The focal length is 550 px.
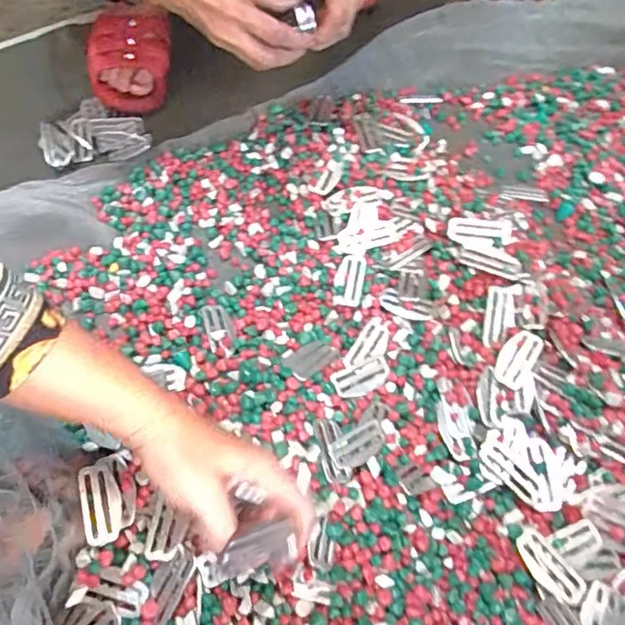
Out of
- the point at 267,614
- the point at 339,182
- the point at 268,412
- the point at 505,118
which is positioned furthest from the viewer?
the point at 505,118

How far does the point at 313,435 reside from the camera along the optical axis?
468 mm

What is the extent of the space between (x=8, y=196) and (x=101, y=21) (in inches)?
11.56

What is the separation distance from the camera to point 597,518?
48.1 centimetres

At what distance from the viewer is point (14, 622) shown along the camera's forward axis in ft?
1.156

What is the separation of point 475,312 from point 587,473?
6.76 inches

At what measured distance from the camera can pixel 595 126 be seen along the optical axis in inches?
26.85

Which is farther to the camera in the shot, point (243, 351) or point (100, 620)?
point (243, 351)

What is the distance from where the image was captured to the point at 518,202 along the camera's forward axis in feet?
2.072

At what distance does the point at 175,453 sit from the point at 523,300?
0.369 m

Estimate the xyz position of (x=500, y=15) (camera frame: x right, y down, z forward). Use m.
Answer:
(0.239, -0.377, 0.700)

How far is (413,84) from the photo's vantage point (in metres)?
0.719

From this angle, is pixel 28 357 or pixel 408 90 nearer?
pixel 28 357

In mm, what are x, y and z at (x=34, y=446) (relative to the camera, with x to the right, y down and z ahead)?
(-232, 112, 460)

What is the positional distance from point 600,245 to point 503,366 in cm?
21.9

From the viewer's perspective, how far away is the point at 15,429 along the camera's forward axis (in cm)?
46.5

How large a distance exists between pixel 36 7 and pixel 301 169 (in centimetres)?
72.3

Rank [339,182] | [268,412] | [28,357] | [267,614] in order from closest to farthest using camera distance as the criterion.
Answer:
[28,357] → [267,614] → [268,412] → [339,182]

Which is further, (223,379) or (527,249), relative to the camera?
(527,249)

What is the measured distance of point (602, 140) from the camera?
2.184 feet

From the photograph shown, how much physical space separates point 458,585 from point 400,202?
1.240 ft

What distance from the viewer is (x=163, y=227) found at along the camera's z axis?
593 millimetres

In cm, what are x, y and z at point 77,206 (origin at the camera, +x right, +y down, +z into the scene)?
(-25.3, -11.4, 59.2)
